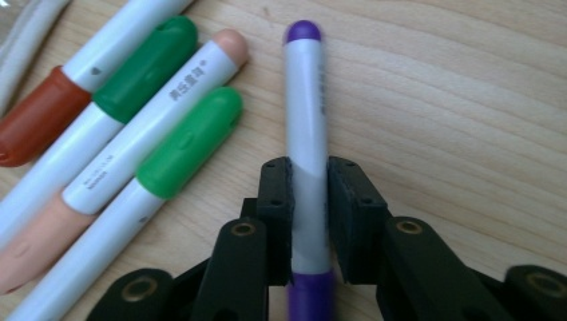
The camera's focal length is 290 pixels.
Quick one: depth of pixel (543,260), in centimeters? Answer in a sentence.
Seen from the camera, pixel (543,260) lies at a depth of 10.2 centimeters.
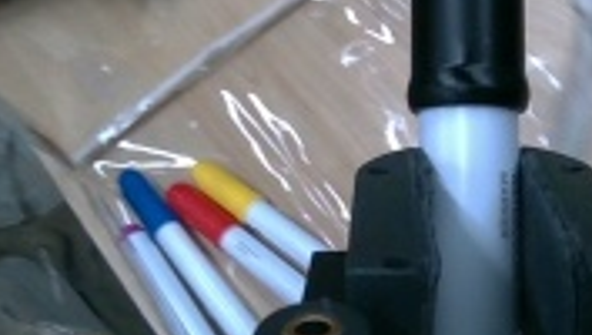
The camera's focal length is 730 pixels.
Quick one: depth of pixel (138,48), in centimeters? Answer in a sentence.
Seen from the camera, pixel (138,48) lies at a depth of 46.1 centimeters.
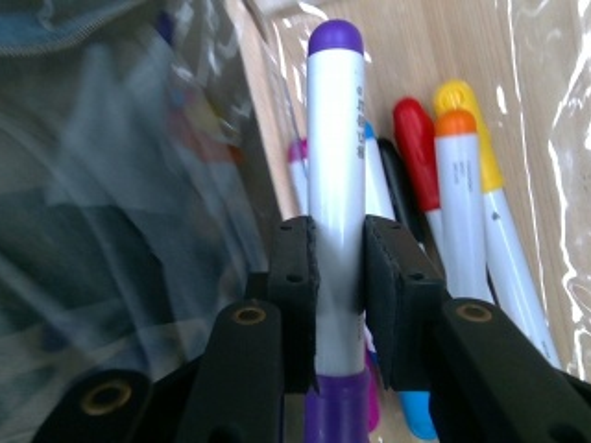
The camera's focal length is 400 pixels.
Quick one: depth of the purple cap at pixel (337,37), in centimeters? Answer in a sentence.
Seen from the camera, the purple cap at pixel (337,37) lies at a depth of 11.0 centimeters.
